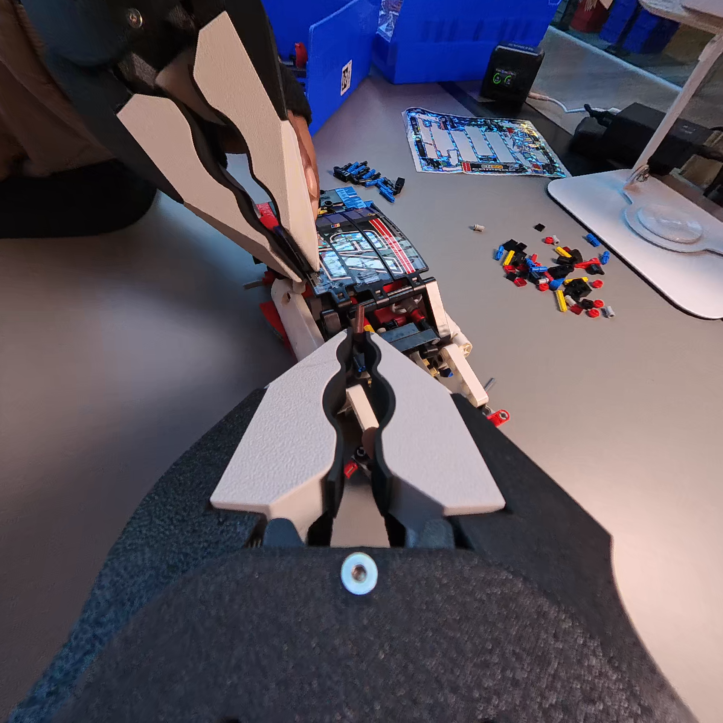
> Let me know the depth of the spot at (593, 280). Measure in m.
The spot at (593, 280) sits about 0.287 metres away.
> Estimate, in the real 3D scene, the distance from the spot at (94, 77) to the short brown axle at (358, 317). Measure in m.
Close to 0.150 metres.
> What's the depth of the short brown axle at (358, 317) in this frame (m)?
Estimated at 0.155 metres.
> Quick one: the grey table at (117, 332) or the spot at (666, 241), which is farther out from the camera?
I think the spot at (666, 241).
> How far off is the spot at (521, 163) from whoever took this picture (m)?
Close to 0.394 metres.
> what's the real distance the grey table at (117, 332) to the spot at (593, 280)
Measure in m.
Roughly 0.408 metres.
